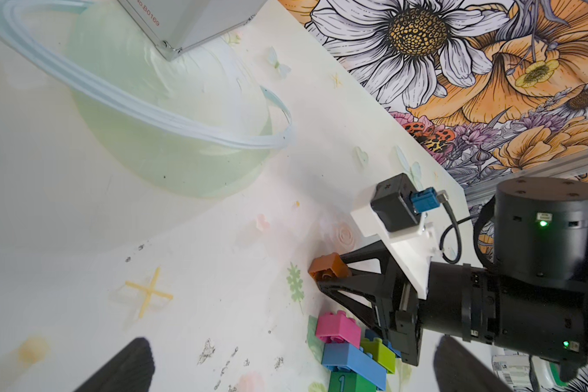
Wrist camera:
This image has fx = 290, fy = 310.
| end effector to the small pink plastic brick axial | 12.9 centimeters |
| L/R of the small pink plastic brick w.r.t. gripper | Right |
